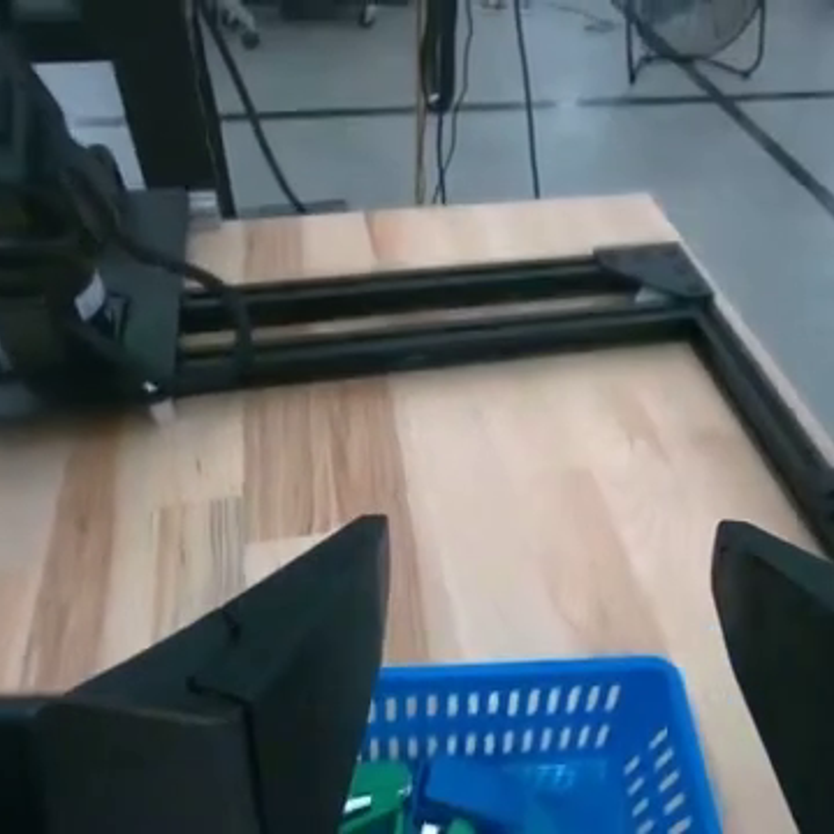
What offset, measured in the gripper's frame, separates the fingertips from the blue basket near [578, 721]? -> right 2.3 centimeters; down 13.6 centimeters; forward 11.4 centimeters
